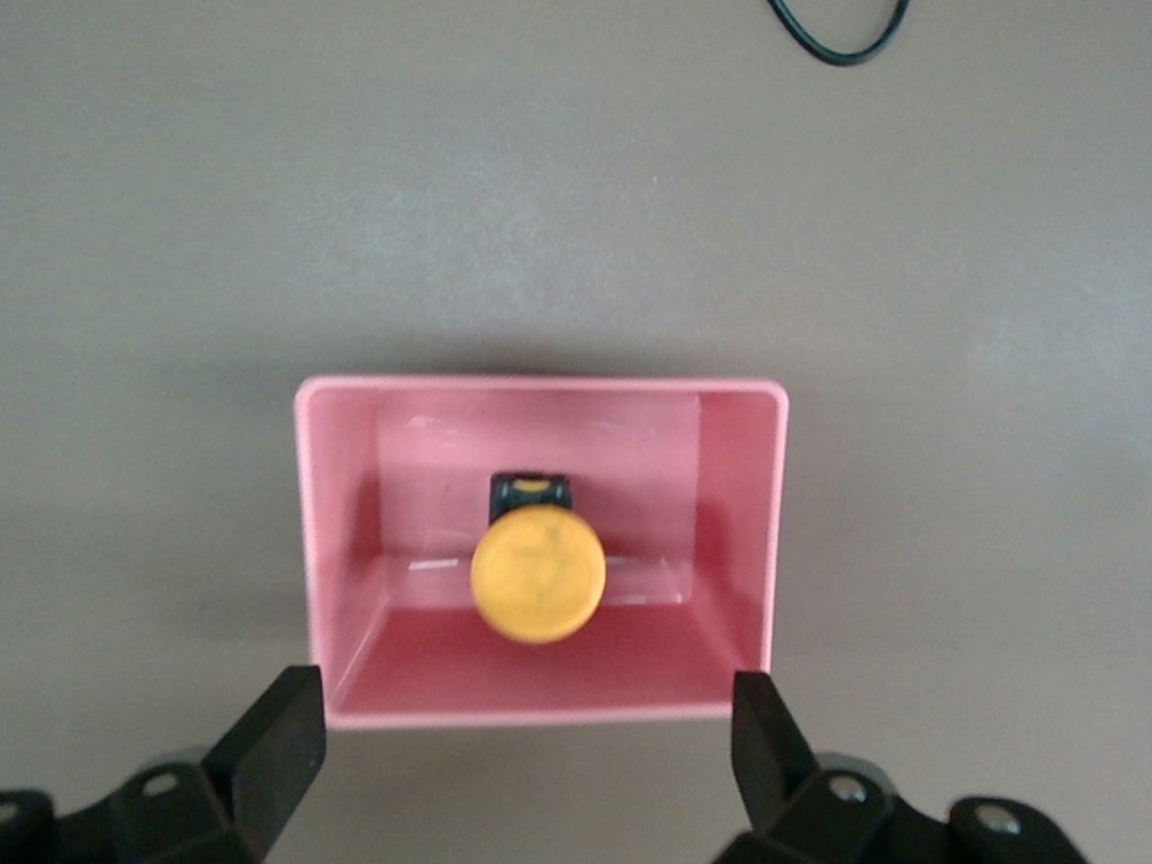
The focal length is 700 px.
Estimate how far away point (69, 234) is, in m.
0.249
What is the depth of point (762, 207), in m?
0.271
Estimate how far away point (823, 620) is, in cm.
30.3
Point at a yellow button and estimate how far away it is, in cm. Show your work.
Pixel: (537, 562)
Edges: (539, 506), (539, 643)
Apparent span = 643 − 506 = 137 px
Real span ≈ 4.0 cm
Distance = focal length × real span ÷ apparent span = 700 × 4.0 ÷ 137 = 20.4 cm
